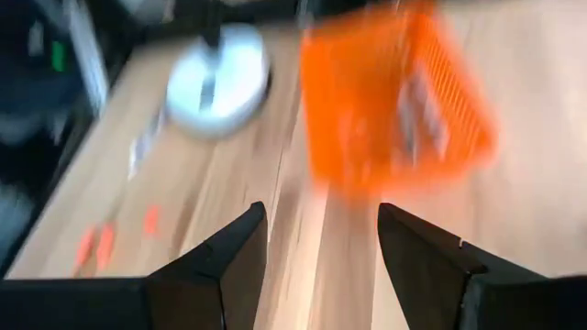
Query: How far does the camera sit from the spot at pixel (336, 260)?
[a] 0.071m
[b] 0.224m
[c] 0.126m
Result: [b]
Query: Seen from the camera, which is farther off, the spot at pixel (367, 271) or the spot at pixel (433, 97)?
[a] the spot at pixel (367, 271)
[b] the spot at pixel (433, 97)
Result: [b]
Query: Give me the direct distance from the spot at pixel (32, 225) to the spot at pixel (221, 115).
[a] 0.280m
[b] 0.116m
[c] 0.180m
Result: [a]
